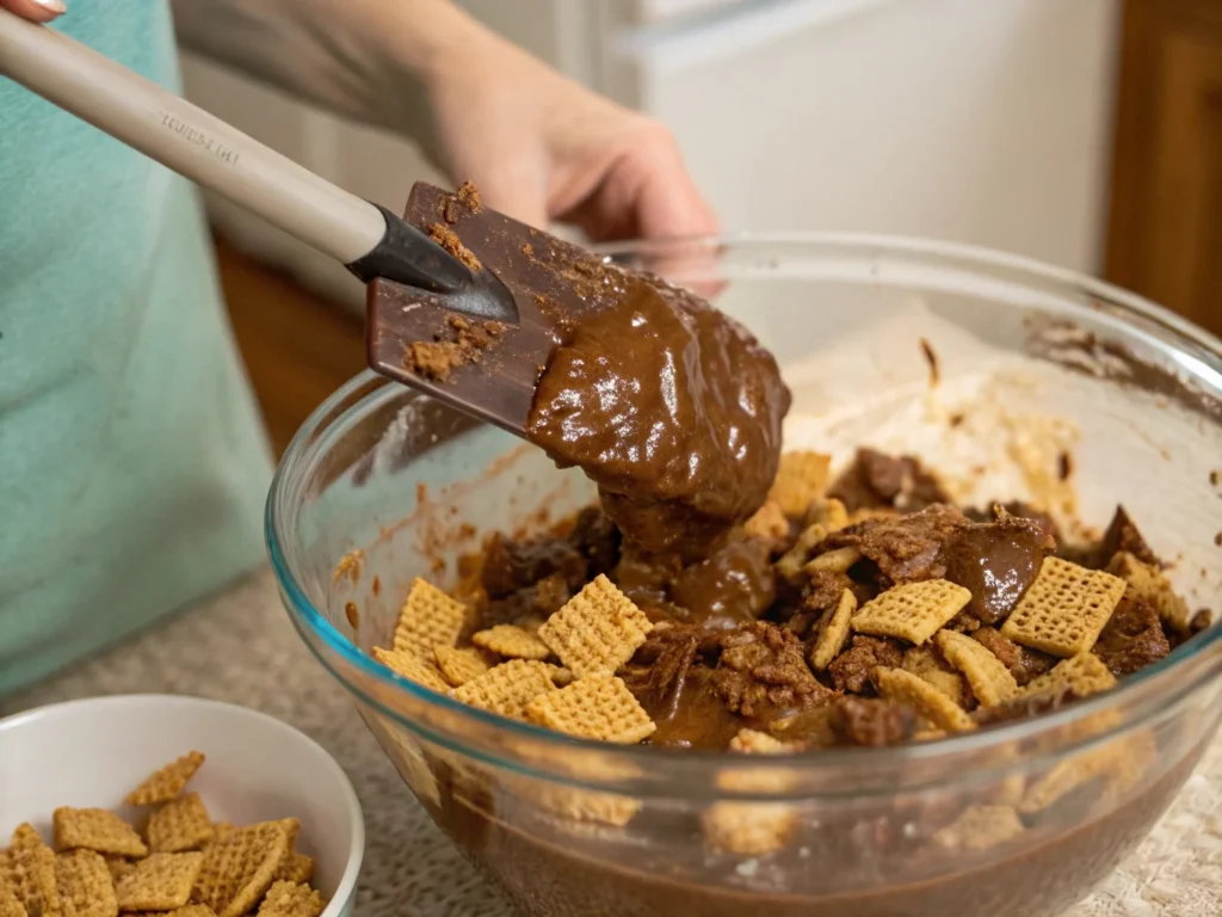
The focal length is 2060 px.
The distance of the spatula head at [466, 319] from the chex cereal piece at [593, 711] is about 0.09m.
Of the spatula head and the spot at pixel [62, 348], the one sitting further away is the spot at pixel [62, 348].
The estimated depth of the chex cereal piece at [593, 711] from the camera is 0.46m.
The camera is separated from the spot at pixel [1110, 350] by 0.56m.
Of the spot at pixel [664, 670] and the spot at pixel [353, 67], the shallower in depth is the spot at pixel [664, 670].
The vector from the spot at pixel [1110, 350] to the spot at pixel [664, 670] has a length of 0.17m.
